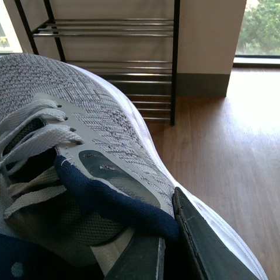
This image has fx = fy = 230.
the point at (17, 130) z-depth:
13 cm
depth of the held sneaker at (80, 117):
14 cm
camera-to-point at (68, 50) distance:
104 cm
the point at (102, 93)/the point at (150, 210) farther from lens:
the point at (102, 93)
the point at (262, 101) vs the point at (22, 212) farther:
the point at (262, 101)
depth of the point at (76, 129):
13 cm
